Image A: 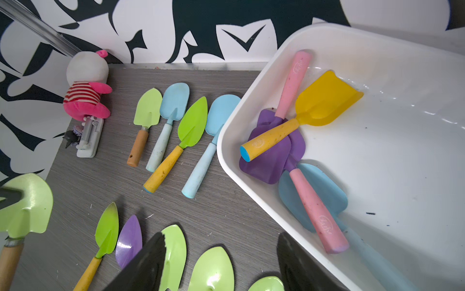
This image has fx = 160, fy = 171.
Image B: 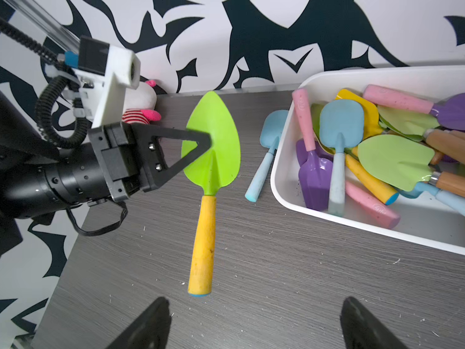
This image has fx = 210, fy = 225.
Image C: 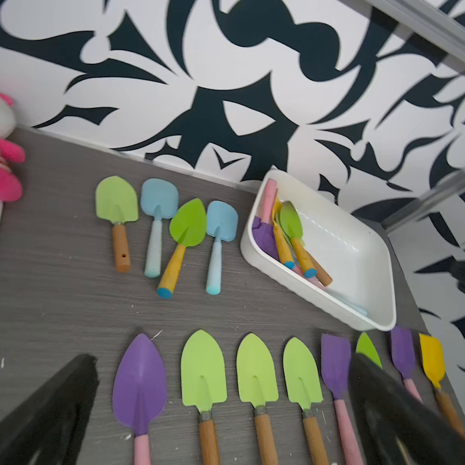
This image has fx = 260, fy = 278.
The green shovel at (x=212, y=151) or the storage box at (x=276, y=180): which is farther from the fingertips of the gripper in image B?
The storage box.
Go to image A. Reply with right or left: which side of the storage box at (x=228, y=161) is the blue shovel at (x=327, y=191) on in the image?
Right.
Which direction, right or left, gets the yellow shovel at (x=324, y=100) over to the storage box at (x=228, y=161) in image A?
Left.
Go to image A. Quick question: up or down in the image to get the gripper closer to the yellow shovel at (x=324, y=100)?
Up.
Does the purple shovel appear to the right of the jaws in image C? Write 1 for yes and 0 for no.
0
